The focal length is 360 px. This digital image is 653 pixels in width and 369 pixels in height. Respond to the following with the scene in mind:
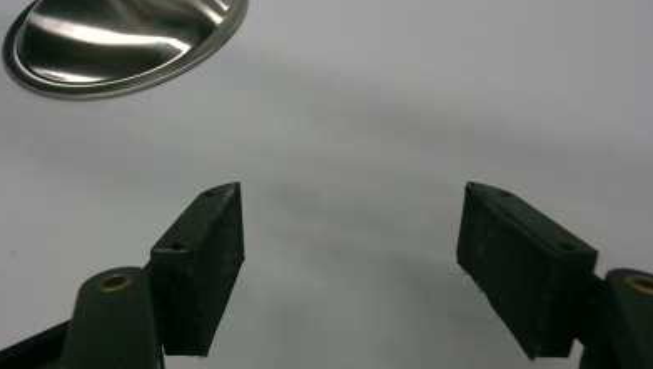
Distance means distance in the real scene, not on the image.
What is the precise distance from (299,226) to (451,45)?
0.12 metres

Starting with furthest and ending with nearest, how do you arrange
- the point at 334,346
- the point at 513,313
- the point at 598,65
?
the point at 598,65
the point at 334,346
the point at 513,313

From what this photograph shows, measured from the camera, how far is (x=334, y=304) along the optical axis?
115 millimetres

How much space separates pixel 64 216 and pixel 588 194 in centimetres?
19.8

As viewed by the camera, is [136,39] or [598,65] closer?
[598,65]

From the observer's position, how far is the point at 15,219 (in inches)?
5.51

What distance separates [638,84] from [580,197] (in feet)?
0.23

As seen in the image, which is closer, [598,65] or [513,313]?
[513,313]

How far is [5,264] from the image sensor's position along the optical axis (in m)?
0.13

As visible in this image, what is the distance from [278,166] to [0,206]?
0.375ft

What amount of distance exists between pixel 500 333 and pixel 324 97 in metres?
0.11

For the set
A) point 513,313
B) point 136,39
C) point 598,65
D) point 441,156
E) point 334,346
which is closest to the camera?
point 513,313

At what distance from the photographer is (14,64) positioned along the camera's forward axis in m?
0.19

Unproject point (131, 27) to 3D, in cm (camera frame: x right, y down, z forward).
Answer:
(-10.7, -8.6, 19.5)

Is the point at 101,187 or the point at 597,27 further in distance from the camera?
the point at 597,27

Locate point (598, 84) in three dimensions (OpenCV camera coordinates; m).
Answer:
(0.119, -0.044, 0.160)

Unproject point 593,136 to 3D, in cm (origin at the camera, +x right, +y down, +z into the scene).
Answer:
(10.6, -1.9, 14.5)

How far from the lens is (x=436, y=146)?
0.15 metres

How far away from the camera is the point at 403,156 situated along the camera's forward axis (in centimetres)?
14.5

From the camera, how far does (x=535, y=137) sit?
14.7 cm

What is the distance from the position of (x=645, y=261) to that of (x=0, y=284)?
218 mm

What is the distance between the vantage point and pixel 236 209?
3.35 inches

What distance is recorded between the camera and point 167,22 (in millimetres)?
195
